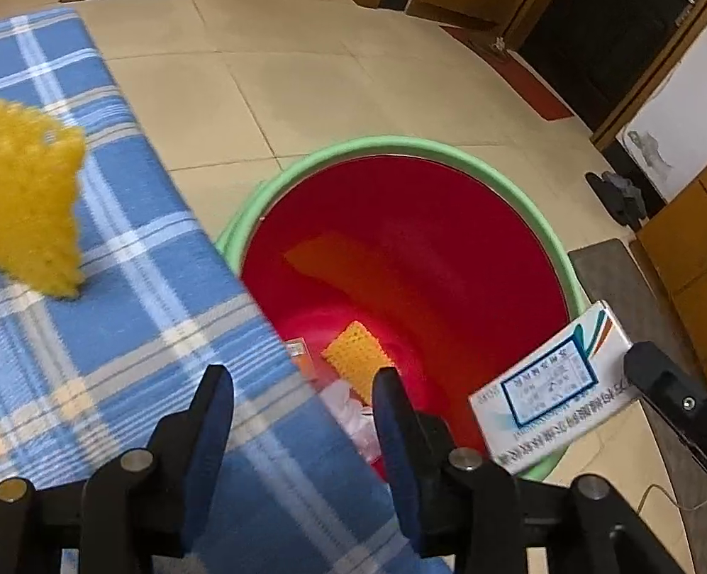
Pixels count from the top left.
**Question:** If I'm looking through this camera, how far away is the spot at pixel (111, 370)?
a. 27 centimeters
b. 13 centimeters
**Answer:** b

**Question:** How much distance separates the camera from the spot at pixel (394, 351)?
a. 26 centimeters
b. 47 centimeters
c. 14 centimeters
d. 8 centimeters
**Answer:** b

**Question:** How far would I have to move to get from the spot at pixel (621, 263) to the spot at pixel (448, 408) in a straight line?
a. 77 centimeters
b. 241 centimeters
c. 427 centimeters
d. 137 centimeters
**Answer:** d

**Question:** Which is nearer to us in this shot, the spot at pixel (574, 286) or the spot at pixel (448, 408)?
a. the spot at pixel (448, 408)
b. the spot at pixel (574, 286)
**Answer:** b

**Question:** which of the spot at pixel (621, 263) and the spot at pixel (430, 183) does the camera see from farther away
a. the spot at pixel (621, 263)
b. the spot at pixel (430, 183)
**Answer:** a

**Question:** Report the depth value at the spot at pixel (440, 329).
a. 42 centimeters
b. 25 centimeters
**Answer:** a

